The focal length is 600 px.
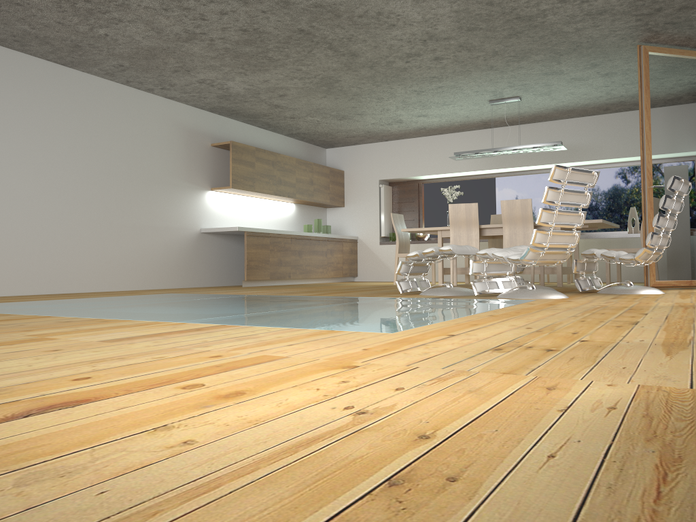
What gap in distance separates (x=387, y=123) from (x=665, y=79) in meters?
4.11

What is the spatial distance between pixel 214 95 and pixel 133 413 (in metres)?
7.09

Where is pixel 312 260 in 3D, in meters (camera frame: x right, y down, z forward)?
(-0.56, 0.28, 9.47)

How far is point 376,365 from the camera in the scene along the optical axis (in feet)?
4.98

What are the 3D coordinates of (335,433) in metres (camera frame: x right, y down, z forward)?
(-0.02, 0.28, 0.90)

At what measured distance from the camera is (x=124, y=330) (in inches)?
96.2

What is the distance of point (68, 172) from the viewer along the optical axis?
6.50 meters

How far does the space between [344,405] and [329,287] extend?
6657 millimetres

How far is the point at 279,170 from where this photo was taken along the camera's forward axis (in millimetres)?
9219

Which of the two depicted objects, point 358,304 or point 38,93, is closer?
point 358,304

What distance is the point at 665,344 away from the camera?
6.07ft

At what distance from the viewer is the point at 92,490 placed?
2.21ft

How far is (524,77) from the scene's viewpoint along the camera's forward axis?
7056 mm

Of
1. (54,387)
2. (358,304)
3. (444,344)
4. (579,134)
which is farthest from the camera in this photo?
(579,134)

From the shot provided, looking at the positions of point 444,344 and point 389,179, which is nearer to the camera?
point 444,344

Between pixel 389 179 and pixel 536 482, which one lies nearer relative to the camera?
pixel 536 482

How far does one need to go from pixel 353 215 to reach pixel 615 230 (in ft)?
14.1

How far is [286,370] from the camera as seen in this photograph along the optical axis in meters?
1.45

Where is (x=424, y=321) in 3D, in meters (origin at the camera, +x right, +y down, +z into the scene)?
(0.35, 0.36, 2.74)

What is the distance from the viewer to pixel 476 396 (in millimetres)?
1141

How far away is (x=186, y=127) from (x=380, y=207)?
3.88 m

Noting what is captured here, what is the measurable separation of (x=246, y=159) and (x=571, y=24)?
15.4 ft

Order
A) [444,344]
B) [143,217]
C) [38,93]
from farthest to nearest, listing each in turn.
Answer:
[143,217]
[38,93]
[444,344]
